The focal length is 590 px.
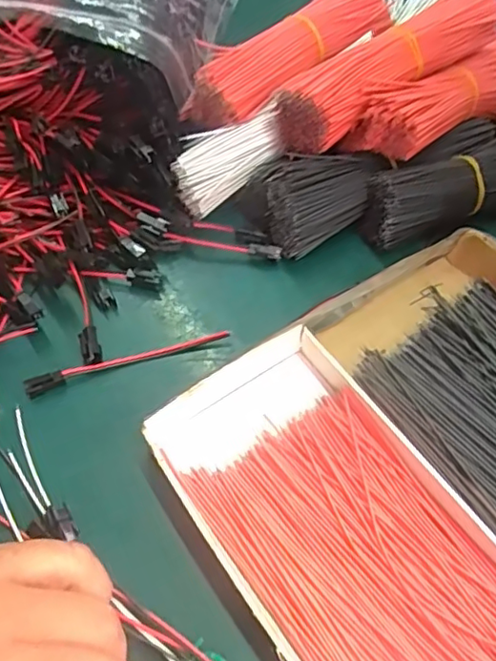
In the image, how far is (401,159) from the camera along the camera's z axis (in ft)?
1.041

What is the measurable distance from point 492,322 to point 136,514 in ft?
0.653

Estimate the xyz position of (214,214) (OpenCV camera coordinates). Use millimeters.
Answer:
(-20, -69, 353)

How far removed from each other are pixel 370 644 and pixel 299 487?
6.7 centimetres

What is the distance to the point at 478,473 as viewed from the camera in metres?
0.263

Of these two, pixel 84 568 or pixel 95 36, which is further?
pixel 95 36

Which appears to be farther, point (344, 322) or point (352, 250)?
point (352, 250)

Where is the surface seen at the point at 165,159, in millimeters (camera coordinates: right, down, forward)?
(-44, -92, 323)

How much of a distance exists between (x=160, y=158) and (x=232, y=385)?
5.11 inches

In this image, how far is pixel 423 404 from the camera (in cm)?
28.0

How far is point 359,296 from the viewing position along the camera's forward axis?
0.994 ft

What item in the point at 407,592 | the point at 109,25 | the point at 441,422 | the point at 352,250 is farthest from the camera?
the point at 352,250

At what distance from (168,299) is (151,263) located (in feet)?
0.070

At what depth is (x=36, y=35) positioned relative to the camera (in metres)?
0.362

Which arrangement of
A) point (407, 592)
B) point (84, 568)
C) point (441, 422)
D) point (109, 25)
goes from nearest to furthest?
1. point (84, 568)
2. point (407, 592)
3. point (441, 422)
4. point (109, 25)

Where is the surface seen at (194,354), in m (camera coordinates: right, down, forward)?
(-0.028, 0.012, 0.306)

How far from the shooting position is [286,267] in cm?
33.7

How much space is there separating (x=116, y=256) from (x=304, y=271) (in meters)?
0.105

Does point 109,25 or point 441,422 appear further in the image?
point 109,25

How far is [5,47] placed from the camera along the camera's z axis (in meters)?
0.355

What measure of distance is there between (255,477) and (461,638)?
0.341 feet

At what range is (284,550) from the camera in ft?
0.800

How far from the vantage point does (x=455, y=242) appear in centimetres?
31.6
